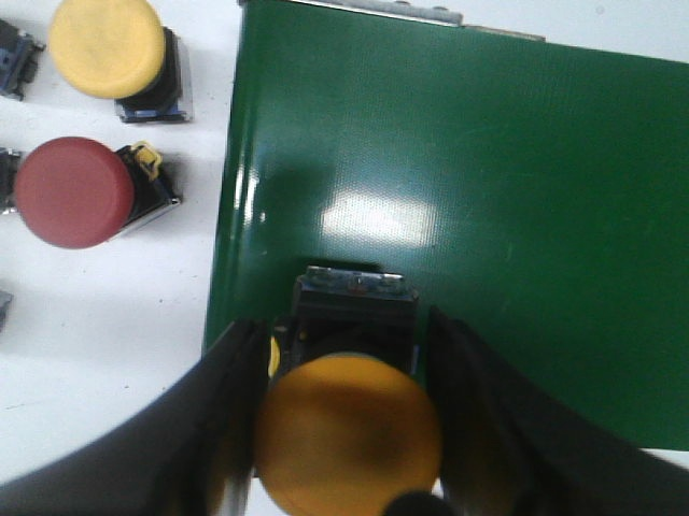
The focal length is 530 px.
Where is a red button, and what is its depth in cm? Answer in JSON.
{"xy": [72, 185], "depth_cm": 17.8}
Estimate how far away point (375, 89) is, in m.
0.190
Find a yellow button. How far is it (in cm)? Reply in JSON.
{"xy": [106, 43], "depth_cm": 17.8}
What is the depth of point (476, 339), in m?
0.113
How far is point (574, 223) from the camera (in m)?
0.200
